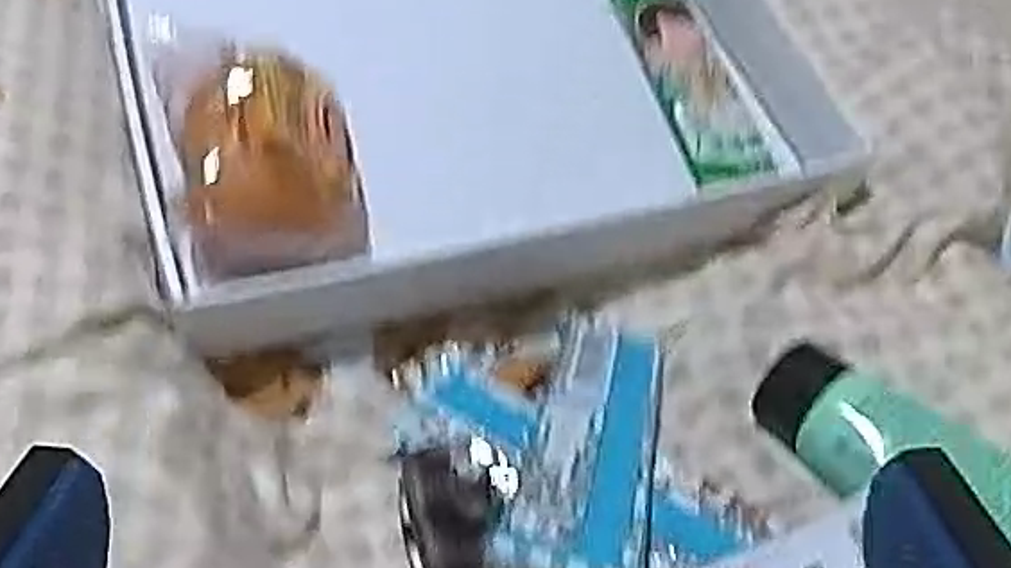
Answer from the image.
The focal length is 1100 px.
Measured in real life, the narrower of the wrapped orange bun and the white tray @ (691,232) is the wrapped orange bun.
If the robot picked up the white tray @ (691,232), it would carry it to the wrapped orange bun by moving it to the left in the frame.
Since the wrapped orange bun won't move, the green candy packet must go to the left in the image to meet it.
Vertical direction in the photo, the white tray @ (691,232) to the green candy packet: up.
